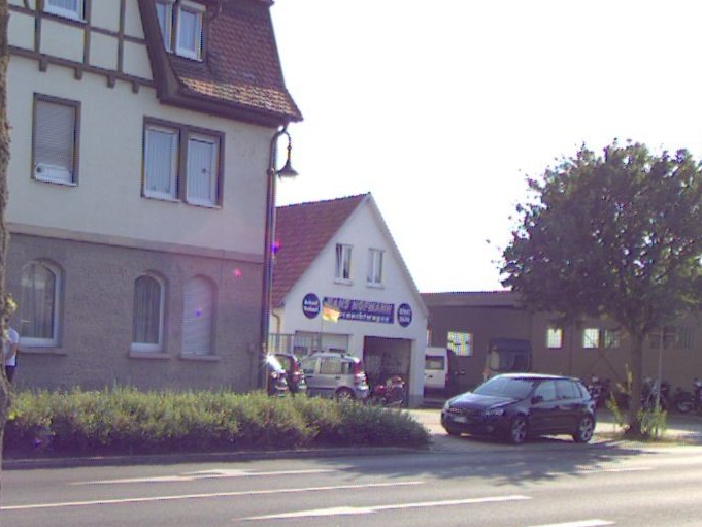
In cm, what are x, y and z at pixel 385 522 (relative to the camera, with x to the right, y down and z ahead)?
(33, 242, 1006)

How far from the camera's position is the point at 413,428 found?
2149 centimetres

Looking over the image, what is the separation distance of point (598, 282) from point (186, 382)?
1070 centimetres

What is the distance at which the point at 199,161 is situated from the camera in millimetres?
21823

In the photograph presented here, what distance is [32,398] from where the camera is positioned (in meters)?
14.9

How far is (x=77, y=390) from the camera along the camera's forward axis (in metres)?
15.5

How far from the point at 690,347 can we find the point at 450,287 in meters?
14.6

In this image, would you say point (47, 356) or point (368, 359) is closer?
point (47, 356)

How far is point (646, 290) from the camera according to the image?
28.7 m

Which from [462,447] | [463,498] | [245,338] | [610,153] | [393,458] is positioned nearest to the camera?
[463,498]

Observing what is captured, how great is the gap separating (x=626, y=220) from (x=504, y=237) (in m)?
2.96

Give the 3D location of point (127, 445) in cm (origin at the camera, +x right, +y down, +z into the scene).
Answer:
(-351, 274, 1571)

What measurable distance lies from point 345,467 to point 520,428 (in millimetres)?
10780

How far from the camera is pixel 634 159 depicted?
27.8m

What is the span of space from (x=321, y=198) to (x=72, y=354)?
23306 millimetres

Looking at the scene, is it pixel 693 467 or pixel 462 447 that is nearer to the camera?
pixel 693 467

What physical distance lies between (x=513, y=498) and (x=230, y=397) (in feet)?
21.7

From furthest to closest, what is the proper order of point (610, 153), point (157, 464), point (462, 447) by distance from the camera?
point (610, 153) → point (462, 447) → point (157, 464)

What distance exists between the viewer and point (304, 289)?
38328mm

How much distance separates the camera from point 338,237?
3985 cm

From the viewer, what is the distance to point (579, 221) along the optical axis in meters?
26.0

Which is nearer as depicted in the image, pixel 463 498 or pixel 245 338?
pixel 463 498

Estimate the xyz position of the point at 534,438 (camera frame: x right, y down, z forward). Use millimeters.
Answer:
(3823, 3657, 23080)
